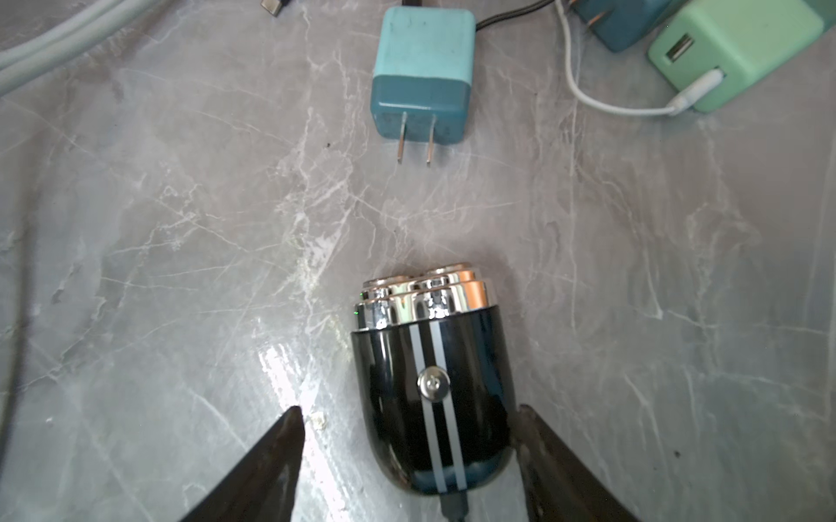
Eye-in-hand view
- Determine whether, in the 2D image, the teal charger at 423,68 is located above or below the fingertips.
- Above.
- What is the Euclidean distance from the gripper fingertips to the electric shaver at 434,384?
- 1.4 centimetres.
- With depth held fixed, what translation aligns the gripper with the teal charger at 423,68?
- Right by 0.5 centimetres / up by 9.8 centimetres.
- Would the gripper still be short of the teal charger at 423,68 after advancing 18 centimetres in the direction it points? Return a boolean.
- False
